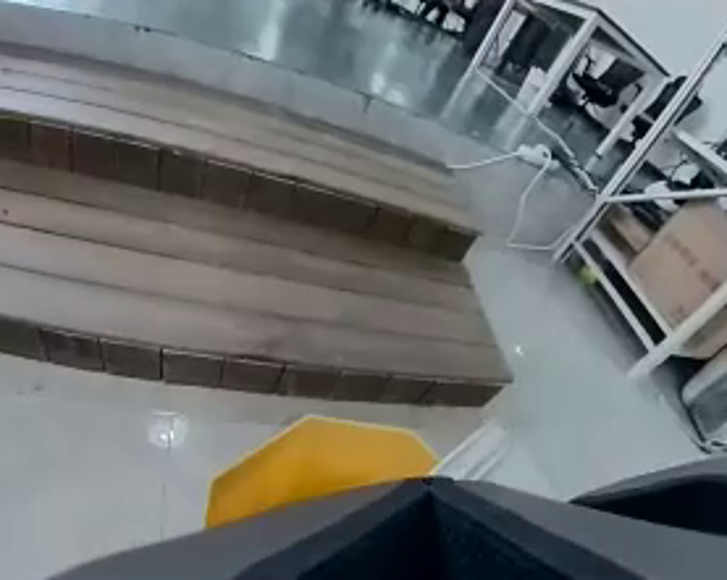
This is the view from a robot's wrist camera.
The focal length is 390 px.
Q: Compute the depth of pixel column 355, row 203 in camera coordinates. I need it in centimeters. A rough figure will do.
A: The camera is 81 cm from pixel column 355, row 203.
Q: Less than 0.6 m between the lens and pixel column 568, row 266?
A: nope
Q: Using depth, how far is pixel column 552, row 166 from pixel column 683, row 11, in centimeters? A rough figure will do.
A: It comes to 558 cm.
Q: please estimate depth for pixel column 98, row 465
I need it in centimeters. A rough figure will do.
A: About 47 cm from the camera.
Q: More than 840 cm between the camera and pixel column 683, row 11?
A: nope
